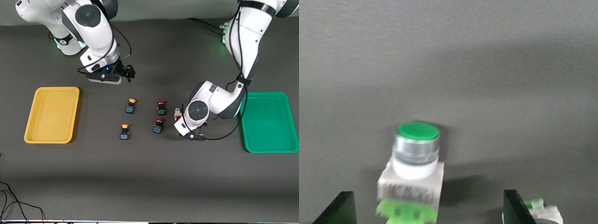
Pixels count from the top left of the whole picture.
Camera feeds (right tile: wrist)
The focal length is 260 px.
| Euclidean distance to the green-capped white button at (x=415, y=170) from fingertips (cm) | 3 |
